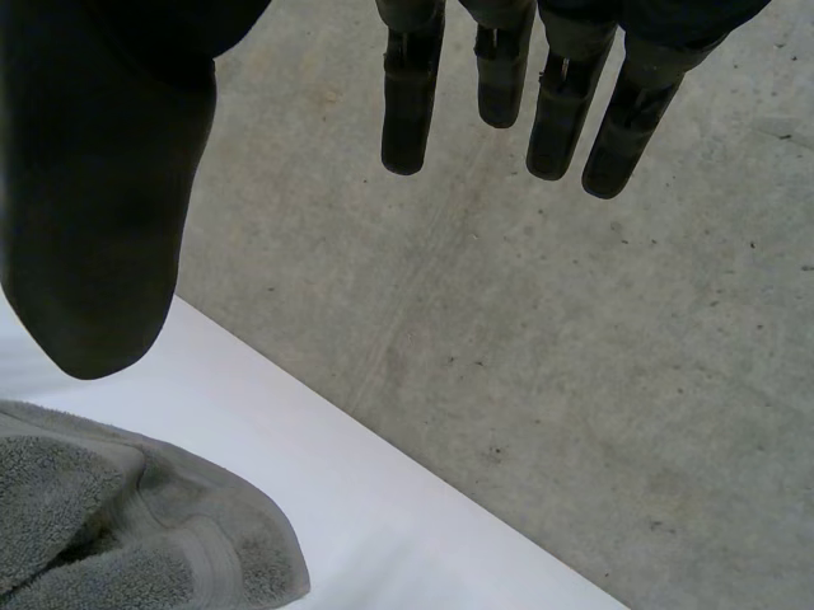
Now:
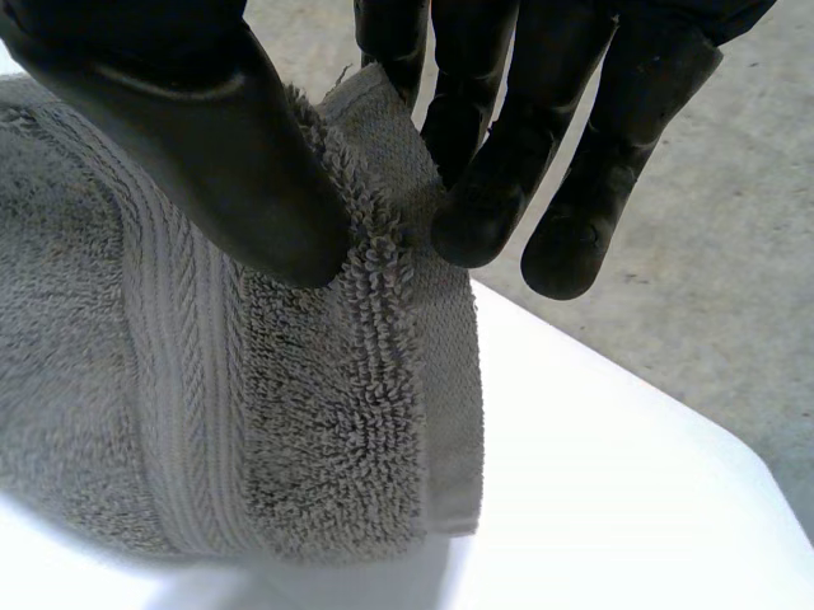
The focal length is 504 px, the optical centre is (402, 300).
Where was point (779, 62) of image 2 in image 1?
[783, 328]
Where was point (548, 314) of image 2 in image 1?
[570, 556]
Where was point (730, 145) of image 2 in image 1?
[746, 400]
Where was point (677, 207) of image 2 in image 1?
[698, 456]
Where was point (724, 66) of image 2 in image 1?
[730, 326]
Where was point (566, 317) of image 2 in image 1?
[589, 561]
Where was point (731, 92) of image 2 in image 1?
[741, 350]
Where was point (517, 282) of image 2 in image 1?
[534, 519]
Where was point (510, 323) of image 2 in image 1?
[531, 581]
